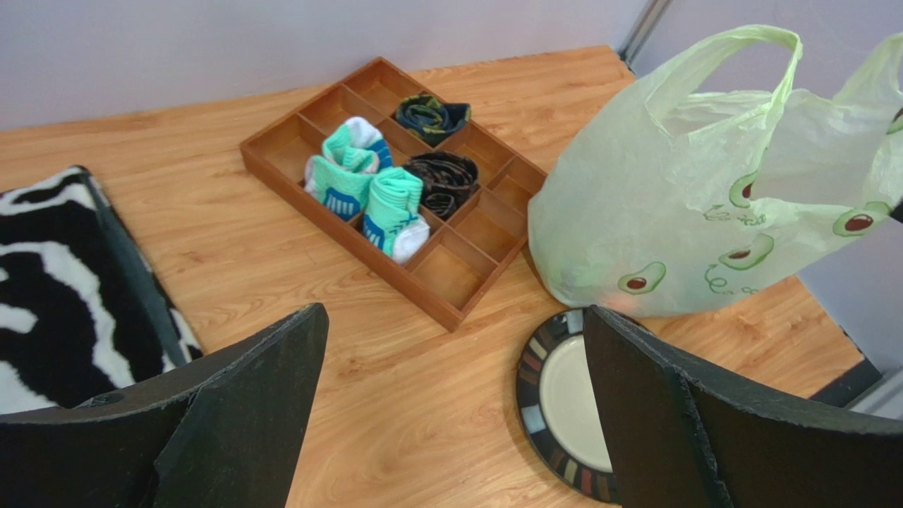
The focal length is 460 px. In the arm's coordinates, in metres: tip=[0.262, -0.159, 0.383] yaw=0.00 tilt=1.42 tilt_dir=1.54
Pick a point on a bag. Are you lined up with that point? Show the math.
Bag: pixel (713, 188)
Where the gripper would land, going straight down: (381, 463)
Gap right in the image ≈ 0.246 m
Gap up in the image ≈ 0.194 m
Image right, in the arm's axes = (cos(yaw), sin(yaw)) = (cos(0.00), sin(0.00)) = (1.000, 0.000)
Image up, in the arm's axes = (-sin(yaw), cos(yaw)) = (0.000, 1.000)
Move = gap right × image right + gap up × image up = 0.246 × (1.000, 0.000) + 0.194 × (0.000, 1.000) = (0.246, 0.194) m
Goal = tip + move = (0.262, -0.159) + (0.246, 0.194) = (0.508, 0.035) m
Length of the move = √(0.246² + 0.194²) = 0.313 m
Lined up (within 0.02 m)? 0.313 ≥ 0.02, so no
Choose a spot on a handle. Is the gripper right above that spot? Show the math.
Handle: pixel (685, 71)
Where the gripper would land, going straight down: (381, 463)
Gap right in the image ≈ 0.208 m
Gap up in the image ≈ 0.274 m
Image right, in the arm's axes = (cos(yaw), sin(yaw)) = (cos(0.00), sin(0.00)) = (1.000, 0.000)
Image up, in the arm's axes = (-sin(yaw), cos(yaw)) = (0.000, 1.000)
Move = gap right × image right + gap up × image up = 0.208 × (1.000, 0.000) + 0.274 × (0.000, 1.000) = (0.208, 0.274) m
Goal = tip + move = (0.262, -0.159) + (0.208, 0.274) = (0.470, 0.115) m
Length of the move = √(0.208² + 0.274²) = 0.344 m
Lined up (within 0.02 m)? 0.344 ≥ 0.02, so no
